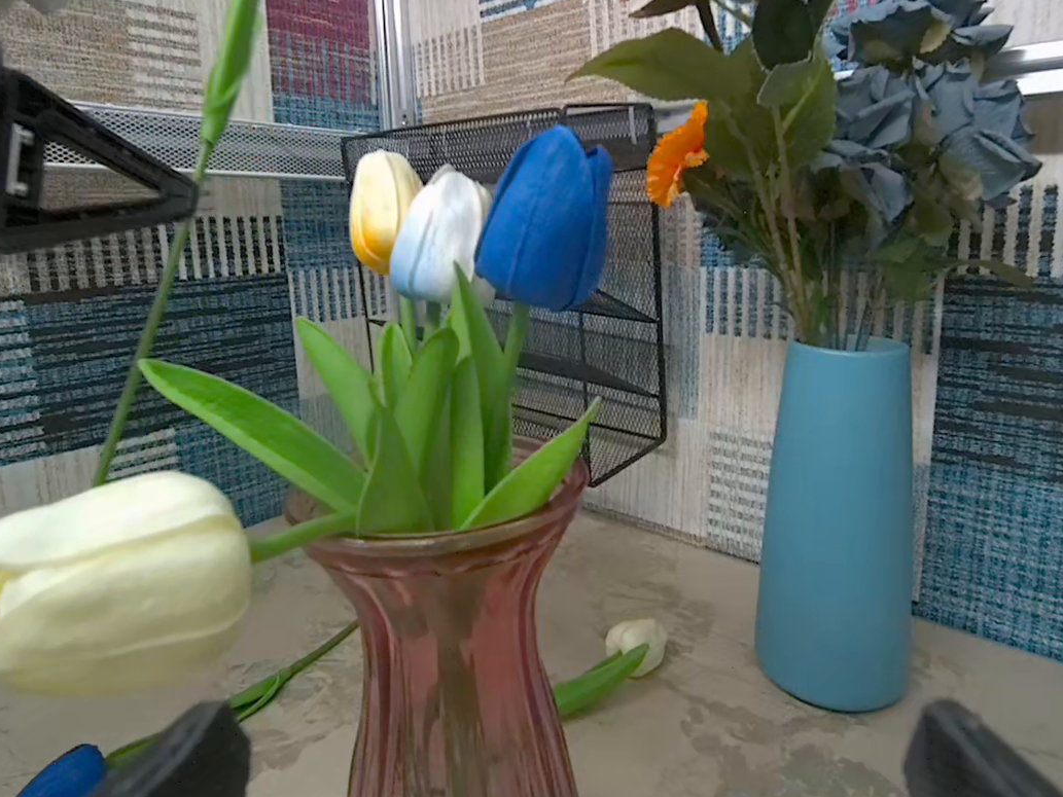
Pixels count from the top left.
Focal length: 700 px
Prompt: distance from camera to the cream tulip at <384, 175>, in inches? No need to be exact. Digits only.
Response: 11

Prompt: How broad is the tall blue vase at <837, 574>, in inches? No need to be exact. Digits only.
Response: 3

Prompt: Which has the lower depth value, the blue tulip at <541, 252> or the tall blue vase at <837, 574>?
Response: blue tulip

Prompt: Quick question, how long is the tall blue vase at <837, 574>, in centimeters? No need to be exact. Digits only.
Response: 21

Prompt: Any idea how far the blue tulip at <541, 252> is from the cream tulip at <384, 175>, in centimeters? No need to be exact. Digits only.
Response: 12

